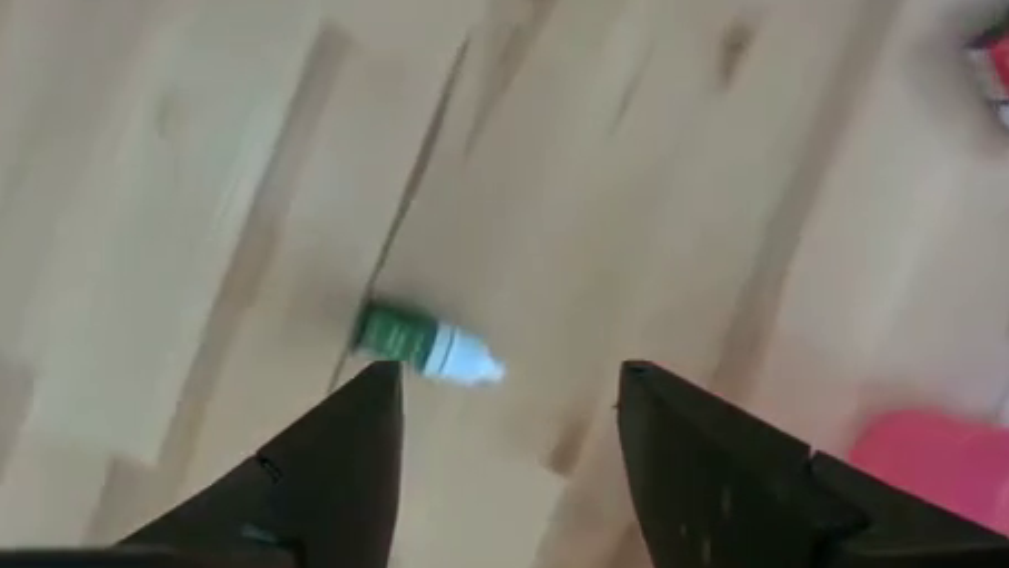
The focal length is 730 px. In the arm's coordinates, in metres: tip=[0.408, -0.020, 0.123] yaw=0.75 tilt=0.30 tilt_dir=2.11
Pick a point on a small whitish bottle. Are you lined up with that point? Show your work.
Small whitish bottle: at (404, 335)
Spot straight below the gripper: (464, 309)
Error right in the image ~ -0.020 m
Error up in the image ~ -0.006 m
Image right, in the arm's axes = (cos(yaw), sin(yaw)) = (cos(0.75), sin(0.75)) = (0.732, 0.682)
Image up, in the arm's axes = (-sin(yaw), cos(yaw)) = (-0.682, 0.732)
Move = error right * image right + error up * image up = -0.020 * (0.732, 0.682) + (-0.006) * (-0.682, 0.732) = (-0.011, -0.018) m
Target = tip + move = (0.408, -0.020) + (-0.011, -0.018) = (0.397, -0.038) m
Length of the move = sqrt((-0.011)**2 + (-0.018)**2) = 0.021 m
Lined up (within 0.02 m)? 0.021 >= 0.02, so no
